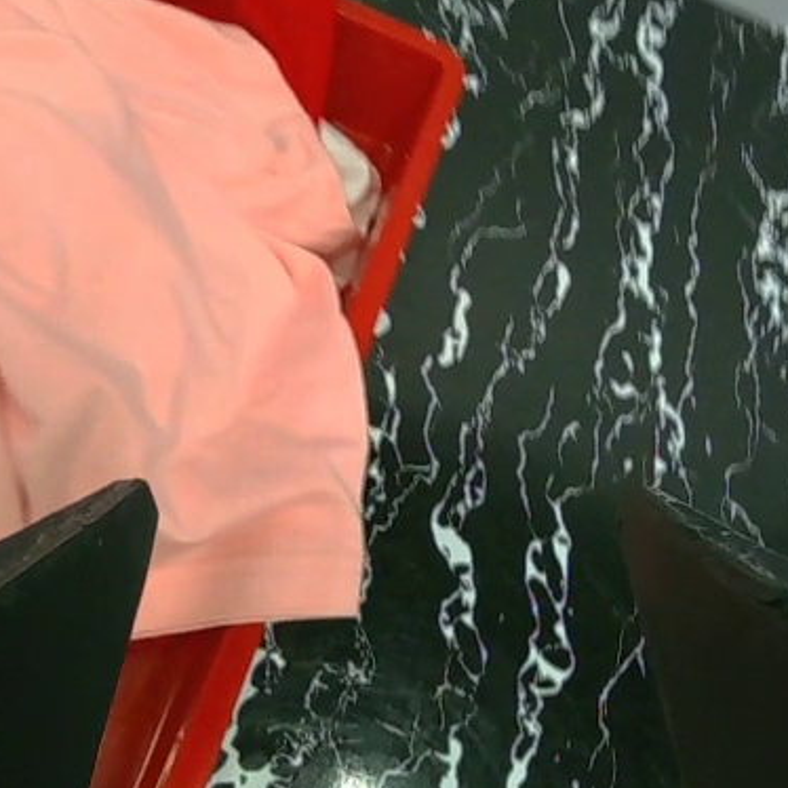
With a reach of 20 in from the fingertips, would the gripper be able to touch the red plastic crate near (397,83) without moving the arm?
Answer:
yes
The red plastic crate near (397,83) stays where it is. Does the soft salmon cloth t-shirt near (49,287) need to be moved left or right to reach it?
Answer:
right
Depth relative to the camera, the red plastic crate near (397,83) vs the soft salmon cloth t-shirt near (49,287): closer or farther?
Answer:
farther
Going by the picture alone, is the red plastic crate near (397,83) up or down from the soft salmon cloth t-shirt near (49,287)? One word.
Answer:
up
